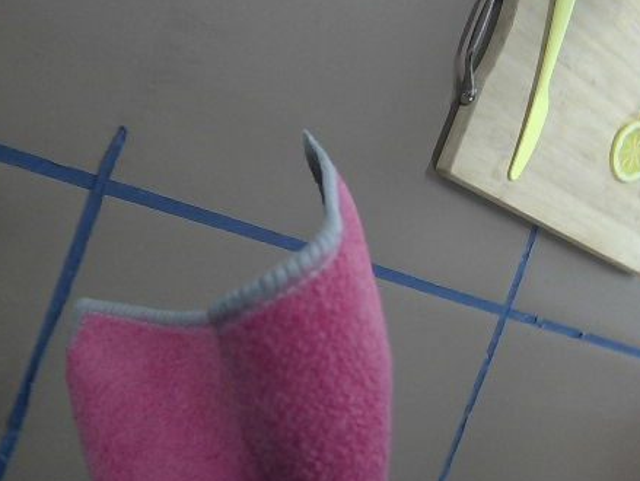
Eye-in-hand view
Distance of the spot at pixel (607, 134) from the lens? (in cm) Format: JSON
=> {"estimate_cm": 64.1}
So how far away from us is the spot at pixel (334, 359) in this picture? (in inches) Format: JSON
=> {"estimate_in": 5.9}
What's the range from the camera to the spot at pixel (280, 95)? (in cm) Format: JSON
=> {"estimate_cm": 46.2}
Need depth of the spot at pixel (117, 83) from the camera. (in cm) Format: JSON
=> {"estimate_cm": 40.0}
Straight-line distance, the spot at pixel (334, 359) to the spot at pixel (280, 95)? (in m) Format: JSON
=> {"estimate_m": 0.339}
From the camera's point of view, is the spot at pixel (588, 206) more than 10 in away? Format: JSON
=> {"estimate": true}
